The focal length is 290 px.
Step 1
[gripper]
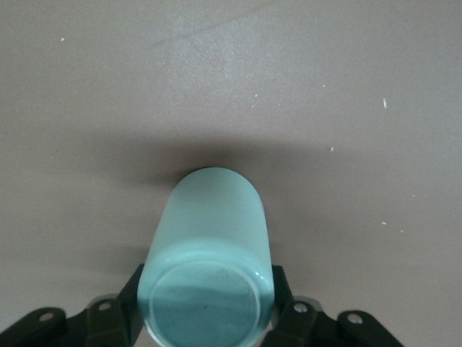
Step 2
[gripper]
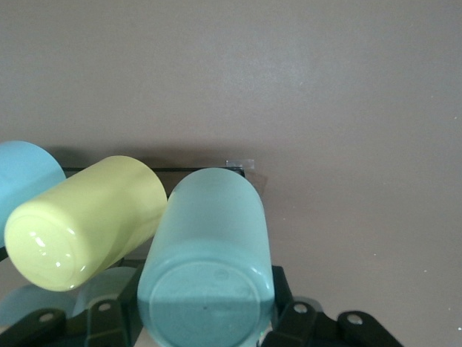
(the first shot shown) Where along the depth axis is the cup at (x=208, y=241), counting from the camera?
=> I'd say 111mm.
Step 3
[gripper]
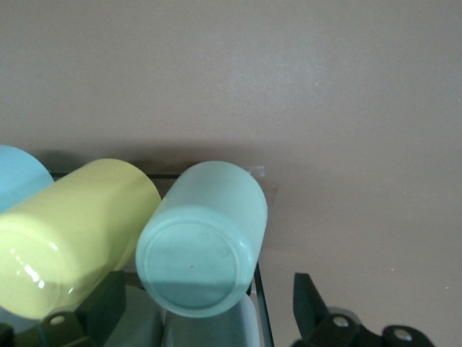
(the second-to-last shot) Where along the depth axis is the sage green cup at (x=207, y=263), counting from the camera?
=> 108mm from the camera.
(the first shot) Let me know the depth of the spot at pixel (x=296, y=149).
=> Around 183mm.
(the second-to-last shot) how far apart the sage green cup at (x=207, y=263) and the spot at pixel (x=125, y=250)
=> Somewhere around 111mm.
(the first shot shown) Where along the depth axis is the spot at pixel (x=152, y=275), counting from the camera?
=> It's roughly 109mm from the lens.
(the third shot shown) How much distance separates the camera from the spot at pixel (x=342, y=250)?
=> That's 310mm.
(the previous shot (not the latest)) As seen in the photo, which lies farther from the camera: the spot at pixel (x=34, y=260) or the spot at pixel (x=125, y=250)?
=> The spot at pixel (x=125, y=250), I'd say.
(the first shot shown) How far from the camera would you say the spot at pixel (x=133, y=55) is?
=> It's roughly 171mm from the lens.
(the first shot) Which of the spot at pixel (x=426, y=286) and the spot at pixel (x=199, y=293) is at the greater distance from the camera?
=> The spot at pixel (x=426, y=286), I'd say.
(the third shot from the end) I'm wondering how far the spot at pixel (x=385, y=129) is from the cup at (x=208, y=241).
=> Around 139mm, point to point.
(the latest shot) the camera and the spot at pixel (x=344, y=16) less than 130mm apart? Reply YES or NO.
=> NO
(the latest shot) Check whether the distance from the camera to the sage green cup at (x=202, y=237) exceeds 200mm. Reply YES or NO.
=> NO
